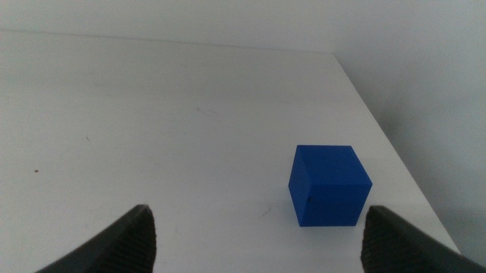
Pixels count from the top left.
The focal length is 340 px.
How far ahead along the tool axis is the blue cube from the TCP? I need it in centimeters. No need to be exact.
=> 14 cm.
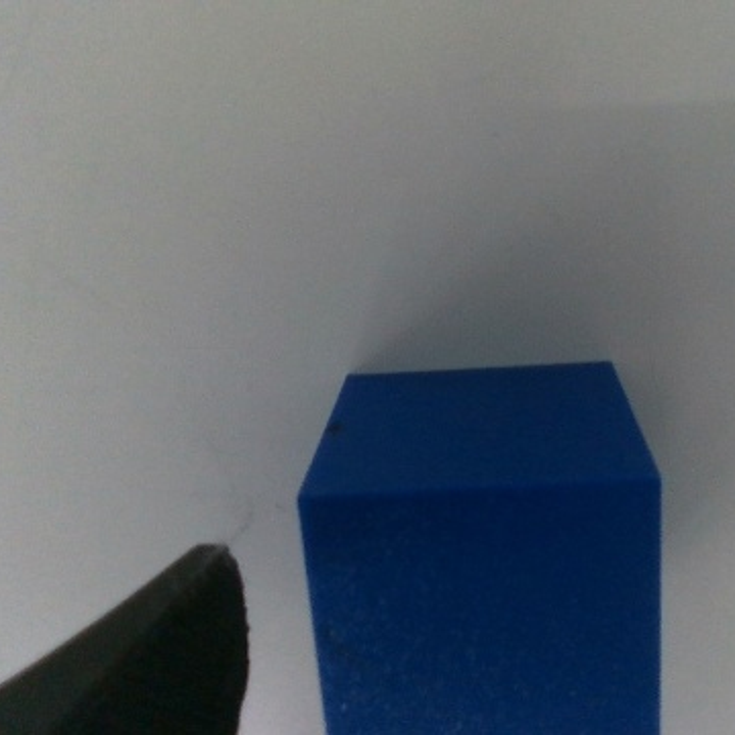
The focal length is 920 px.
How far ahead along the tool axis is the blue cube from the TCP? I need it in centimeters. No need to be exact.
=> 2 cm.
